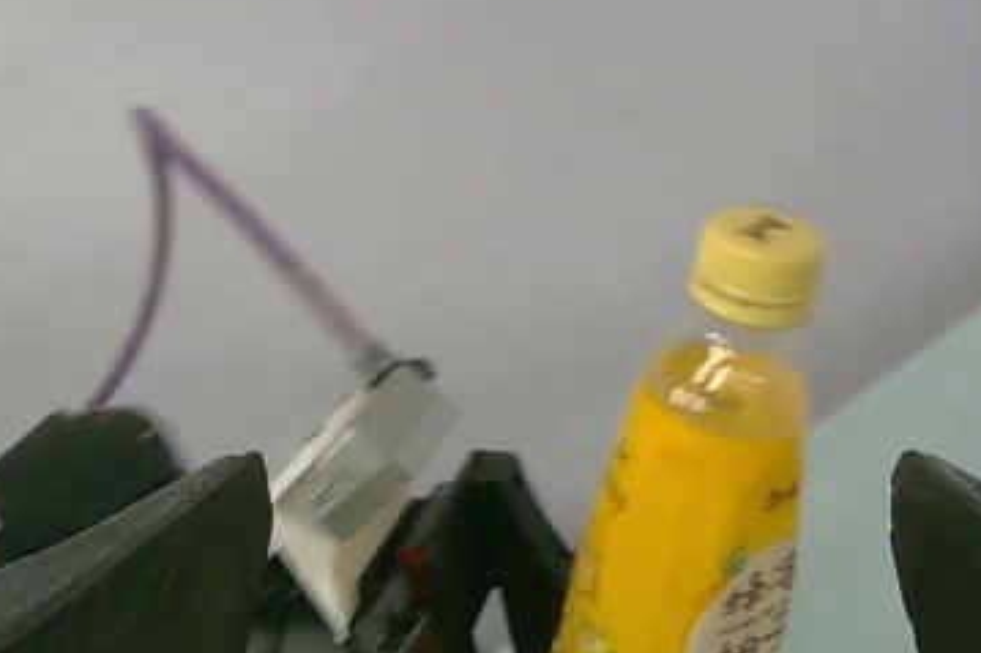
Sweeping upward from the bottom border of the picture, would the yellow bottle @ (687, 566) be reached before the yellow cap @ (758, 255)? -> Yes.
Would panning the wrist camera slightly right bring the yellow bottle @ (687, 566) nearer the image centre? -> Yes.
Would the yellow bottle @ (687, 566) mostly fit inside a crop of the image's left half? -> No.
